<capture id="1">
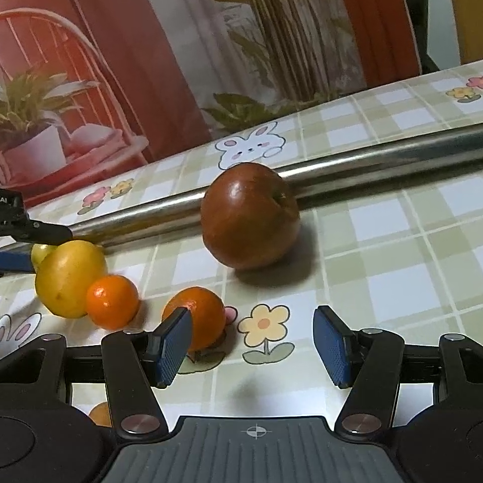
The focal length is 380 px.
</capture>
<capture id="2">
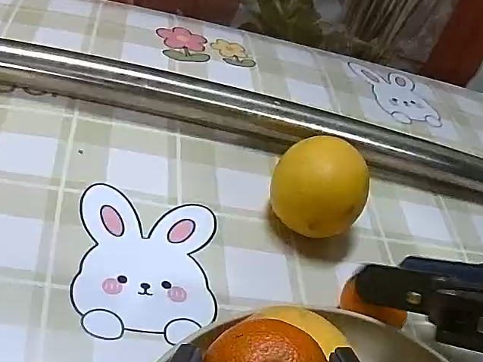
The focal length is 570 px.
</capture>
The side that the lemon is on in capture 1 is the left.
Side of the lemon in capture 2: right.
